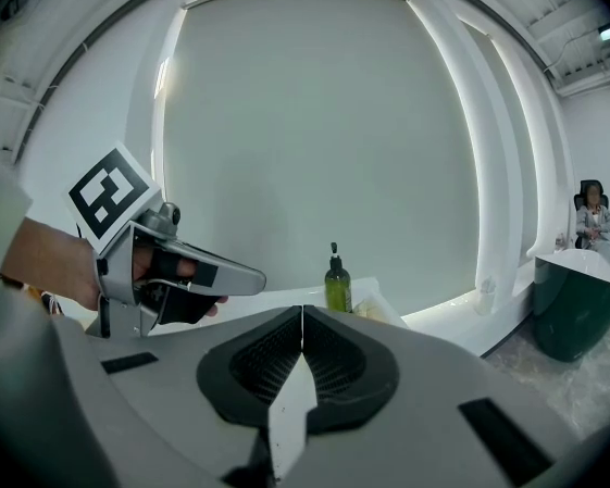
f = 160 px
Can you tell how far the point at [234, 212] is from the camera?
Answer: 58.7 cm.
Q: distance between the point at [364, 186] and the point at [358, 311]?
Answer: Around 45.0 cm.
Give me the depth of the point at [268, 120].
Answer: Depth: 51.4 cm.
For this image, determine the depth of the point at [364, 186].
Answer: Looks like 58.3 cm.
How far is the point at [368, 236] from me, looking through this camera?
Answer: Depth: 62.5 cm.
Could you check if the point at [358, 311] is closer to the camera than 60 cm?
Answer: Yes
